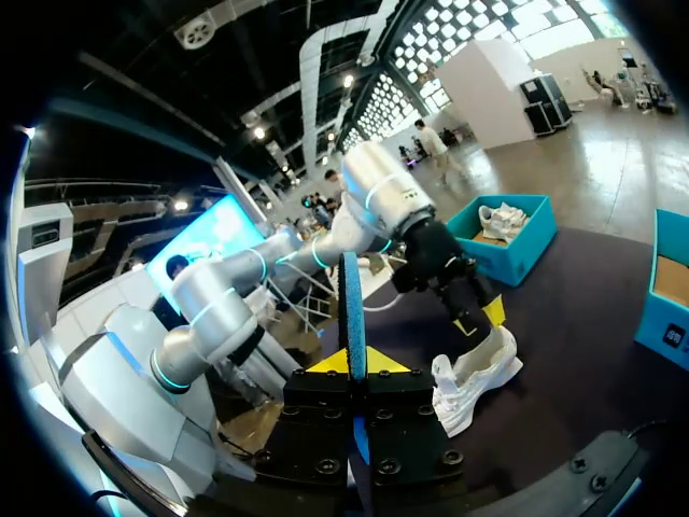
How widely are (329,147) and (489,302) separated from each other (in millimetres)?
8379

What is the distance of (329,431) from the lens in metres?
0.061

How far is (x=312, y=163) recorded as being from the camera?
23.790ft

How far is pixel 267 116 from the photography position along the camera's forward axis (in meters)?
5.484

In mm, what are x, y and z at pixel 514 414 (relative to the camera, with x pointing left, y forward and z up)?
(-302, 293, -292)

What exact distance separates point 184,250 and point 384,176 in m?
1.838

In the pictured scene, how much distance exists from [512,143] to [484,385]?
6115mm

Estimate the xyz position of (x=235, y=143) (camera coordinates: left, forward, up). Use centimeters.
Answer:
(383.4, 548.3, 372.5)

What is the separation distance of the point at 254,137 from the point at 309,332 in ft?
20.248

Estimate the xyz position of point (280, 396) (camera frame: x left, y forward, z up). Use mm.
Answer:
(650, 1548, -1080)

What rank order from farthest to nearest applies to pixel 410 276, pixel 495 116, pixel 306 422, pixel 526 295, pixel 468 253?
pixel 495 116 → pixel 468 253 → pixel 526 295 → pixel 410 276 → pixel 306 422

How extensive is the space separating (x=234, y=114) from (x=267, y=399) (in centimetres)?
657.2

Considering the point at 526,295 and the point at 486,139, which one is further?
the point at 486,139

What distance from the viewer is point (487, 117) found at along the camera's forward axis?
4.157 m

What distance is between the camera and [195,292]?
1.099ft

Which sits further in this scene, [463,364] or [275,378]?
[275,378]

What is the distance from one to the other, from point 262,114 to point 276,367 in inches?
271.47

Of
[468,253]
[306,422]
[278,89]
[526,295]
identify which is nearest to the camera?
[306,422]

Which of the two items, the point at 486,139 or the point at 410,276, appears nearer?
the point at 410,276

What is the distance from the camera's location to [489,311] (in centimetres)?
25.3

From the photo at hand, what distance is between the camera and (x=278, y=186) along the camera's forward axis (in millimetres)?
7275

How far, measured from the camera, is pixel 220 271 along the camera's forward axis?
1.273 ft

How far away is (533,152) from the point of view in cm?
301.8
